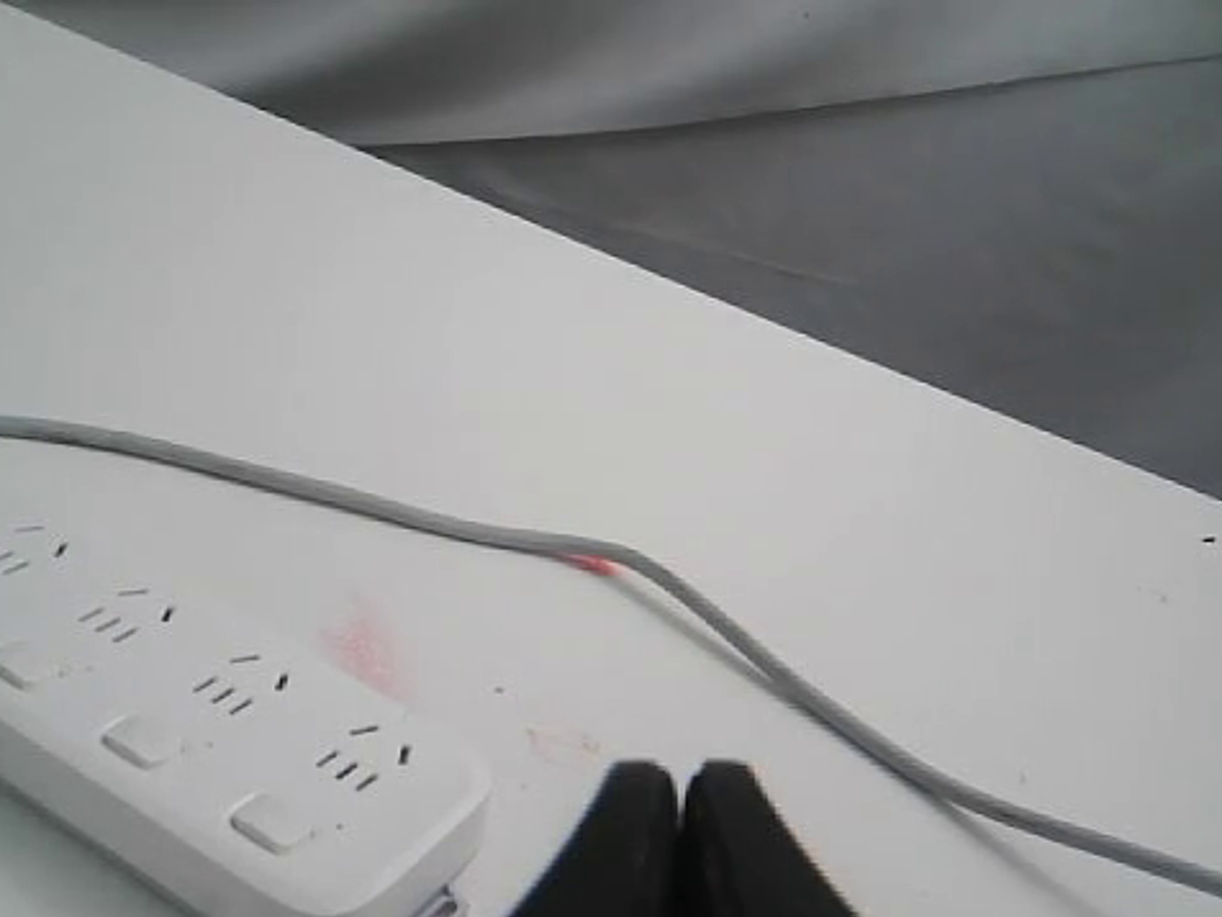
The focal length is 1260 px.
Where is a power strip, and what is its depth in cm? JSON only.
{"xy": [245, 777], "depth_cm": 30.9}
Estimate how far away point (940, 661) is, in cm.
47.7
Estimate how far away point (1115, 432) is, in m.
1.19
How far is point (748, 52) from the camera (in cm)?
113.9
